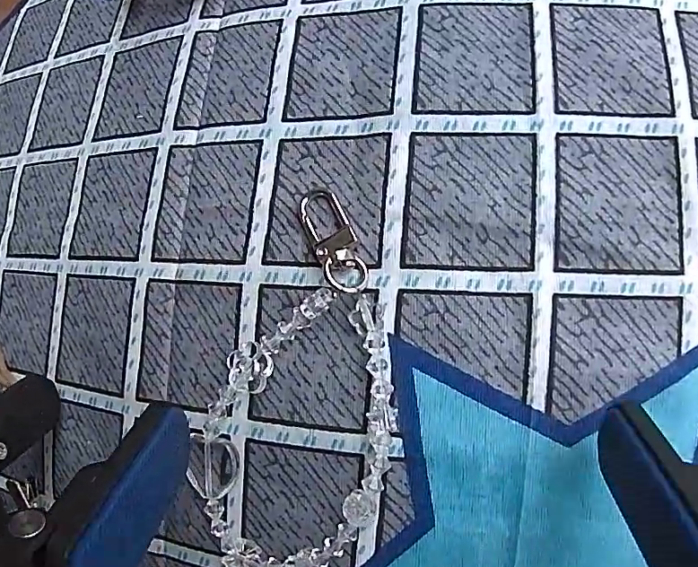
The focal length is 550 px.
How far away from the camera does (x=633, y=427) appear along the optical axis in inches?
3.73

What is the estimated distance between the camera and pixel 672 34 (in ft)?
0.421

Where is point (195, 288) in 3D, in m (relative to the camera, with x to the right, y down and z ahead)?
(-0.046, 0.002, 0.160)

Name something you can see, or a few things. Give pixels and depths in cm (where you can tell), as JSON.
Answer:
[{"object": "blue star", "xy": [532, 536], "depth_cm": 12.3}, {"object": "crystal chain", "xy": [308, 437]}]

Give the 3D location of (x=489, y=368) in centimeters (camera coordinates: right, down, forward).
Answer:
(3.5, 2.1, 13.3)

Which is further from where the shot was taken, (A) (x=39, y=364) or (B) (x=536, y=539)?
(A) (x=39, y=364)

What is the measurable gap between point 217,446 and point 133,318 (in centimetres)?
4.9

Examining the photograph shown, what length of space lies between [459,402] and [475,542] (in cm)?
3.7

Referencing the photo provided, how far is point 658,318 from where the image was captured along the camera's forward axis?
122mm

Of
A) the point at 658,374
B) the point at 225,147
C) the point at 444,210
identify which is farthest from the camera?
the point at 225,147

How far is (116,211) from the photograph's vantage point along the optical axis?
0.174 metres

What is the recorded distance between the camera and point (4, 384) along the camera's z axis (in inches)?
6.91

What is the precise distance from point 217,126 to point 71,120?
0.238 feet

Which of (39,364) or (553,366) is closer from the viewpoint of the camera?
(553,366)

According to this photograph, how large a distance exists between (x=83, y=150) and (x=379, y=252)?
0.120 meters

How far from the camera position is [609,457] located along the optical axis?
103mm

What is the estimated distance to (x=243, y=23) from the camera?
16.9 cm

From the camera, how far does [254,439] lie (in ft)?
0.486
